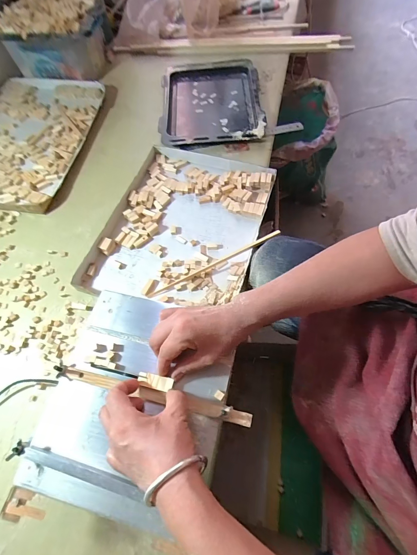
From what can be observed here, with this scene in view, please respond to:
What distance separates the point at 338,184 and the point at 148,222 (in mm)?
1306

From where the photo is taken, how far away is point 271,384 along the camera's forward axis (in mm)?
744

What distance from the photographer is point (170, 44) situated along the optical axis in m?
0.961

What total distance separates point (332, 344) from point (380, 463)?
0.507ft

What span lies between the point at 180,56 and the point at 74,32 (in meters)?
0.341

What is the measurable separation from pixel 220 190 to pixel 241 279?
22.4 centimetres

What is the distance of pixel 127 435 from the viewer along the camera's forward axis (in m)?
0.293

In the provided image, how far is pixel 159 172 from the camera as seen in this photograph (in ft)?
2.224

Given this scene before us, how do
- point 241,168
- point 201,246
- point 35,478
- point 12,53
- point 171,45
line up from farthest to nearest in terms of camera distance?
point 171,45 → point 12,53 → point 241,168 → point 201,246 → point 35,478

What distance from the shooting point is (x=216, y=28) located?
978 mm

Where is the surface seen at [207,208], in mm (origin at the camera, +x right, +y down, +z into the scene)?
(-1, -151, 627)

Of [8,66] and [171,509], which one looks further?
[8,66]

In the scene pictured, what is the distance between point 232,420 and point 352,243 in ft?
0.862

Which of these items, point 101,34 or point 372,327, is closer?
point 372,327

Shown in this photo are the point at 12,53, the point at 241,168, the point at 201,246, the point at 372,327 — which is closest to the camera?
the point at 372,327

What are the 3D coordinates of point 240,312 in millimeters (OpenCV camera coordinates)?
(40, 44, 355)

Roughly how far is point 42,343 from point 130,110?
66.9 centimetres

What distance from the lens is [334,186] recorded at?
1515mm

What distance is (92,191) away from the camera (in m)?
0.684

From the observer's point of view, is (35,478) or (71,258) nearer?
(35,478)

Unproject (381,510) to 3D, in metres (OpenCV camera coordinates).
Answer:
(0.207, 0.281, 0.344)

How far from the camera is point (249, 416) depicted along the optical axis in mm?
356

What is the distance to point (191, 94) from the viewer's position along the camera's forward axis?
2.694 feet
